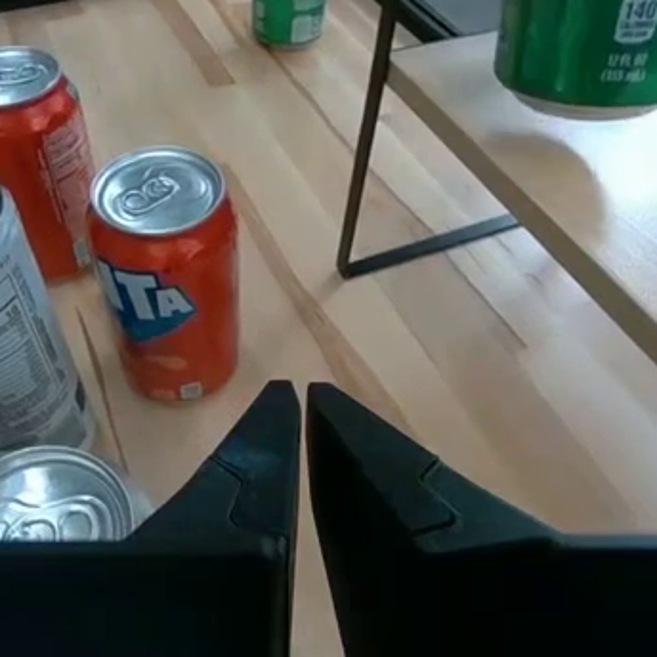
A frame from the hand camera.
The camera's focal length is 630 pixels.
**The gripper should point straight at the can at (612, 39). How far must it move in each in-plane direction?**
10.2 centimeters to the right, 6.7 centimeters up.

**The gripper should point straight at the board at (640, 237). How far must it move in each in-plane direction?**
11.8 centimeters to the right, 0.5 centimeters up.

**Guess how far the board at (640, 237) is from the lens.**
20.6 centimeters.

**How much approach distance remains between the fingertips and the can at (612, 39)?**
11.6 centimeters.

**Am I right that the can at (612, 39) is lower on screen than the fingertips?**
No.

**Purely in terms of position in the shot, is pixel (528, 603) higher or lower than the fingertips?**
Lower.

